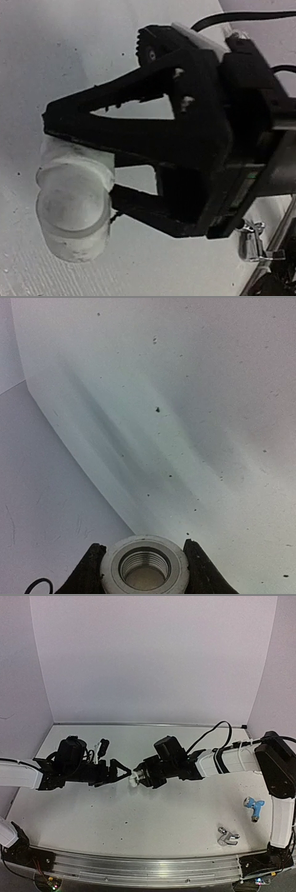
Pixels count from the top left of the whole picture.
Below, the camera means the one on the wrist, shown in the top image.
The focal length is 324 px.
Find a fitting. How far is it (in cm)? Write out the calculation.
Position in the image: (74, 206)
Opposite edges: (37, 197), (111, 203)
Apparent size = √((111 - 37)² + (203 - 197)²) = 74 px
Actual size ≈ 3.3 cm
Depth = focal length · actual size / apparent size = 324 · 3.3 / 74 = 14.4 cm
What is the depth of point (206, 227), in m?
0.163
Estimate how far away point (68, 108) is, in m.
0.150
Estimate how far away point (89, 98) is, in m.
0.152
